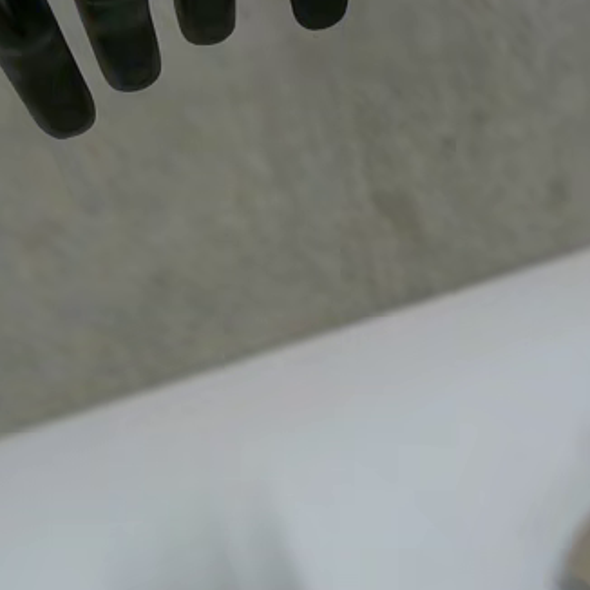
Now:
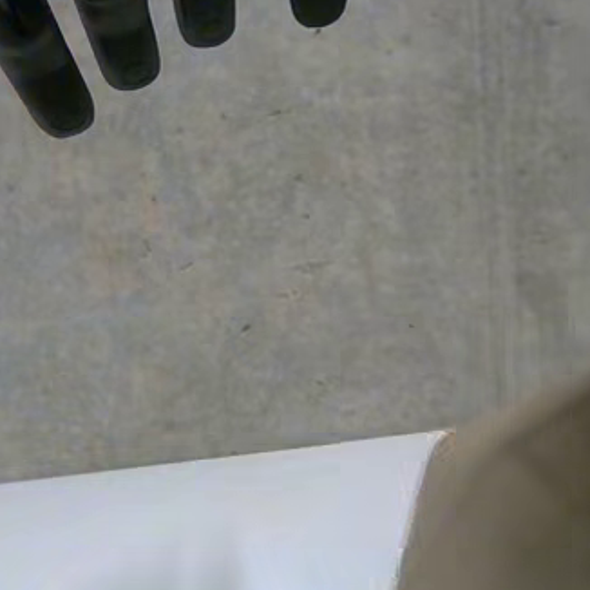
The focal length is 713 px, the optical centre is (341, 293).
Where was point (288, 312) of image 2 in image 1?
[190, 261]
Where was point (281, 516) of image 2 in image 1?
[212, 424]
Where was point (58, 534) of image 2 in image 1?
[42, 471]
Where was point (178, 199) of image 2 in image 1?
[77, 186]
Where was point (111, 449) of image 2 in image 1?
[67, 398]
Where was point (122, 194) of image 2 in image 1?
[28, 190]
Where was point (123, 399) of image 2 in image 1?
[69, 356]
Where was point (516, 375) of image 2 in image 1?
[386, 276]
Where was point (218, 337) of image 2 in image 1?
[136, 292]
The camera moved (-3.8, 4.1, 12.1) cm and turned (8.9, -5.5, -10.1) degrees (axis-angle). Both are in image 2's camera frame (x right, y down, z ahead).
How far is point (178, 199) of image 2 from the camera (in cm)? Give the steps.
In image 1: (77, 186)
Lens distortion: small
Corrected for the turn = (77, 186) rotated by (-8.9, 5.5, 10.1) degrees = (168, 262)
Disparity in y = 262 - 199 = 63 px
Pixels from centre = 262 - 293 = -31 px
Depth = (focal length * move down - pixels from centre * move ahead) / disparity = (713 * 4.1 - (-31) * 12.1) / 63 = (2923.3 - (-375.1)) / 63 = 3298.4 / 63 = 52.4 cm
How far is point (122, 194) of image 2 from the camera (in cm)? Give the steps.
In image 1: (28, 190)
Lens distortion: small
Corrected for the turn = (28, 190) rotated by (-8.9, 5.5, 10.1) degrees = (122, 258)
Disparity in y = 258 - 194 = 64 px
Pixels from centre = 258 - 293 = -35 px
Depth = (focal length * move down - pixels from centre * move ahead) / disparity = (713 * 4.1 - (-35) * 12.1) / 64 = (2923.3 - (-423.5)) / 64 = 3346.8 / 64 = 52.3 cm
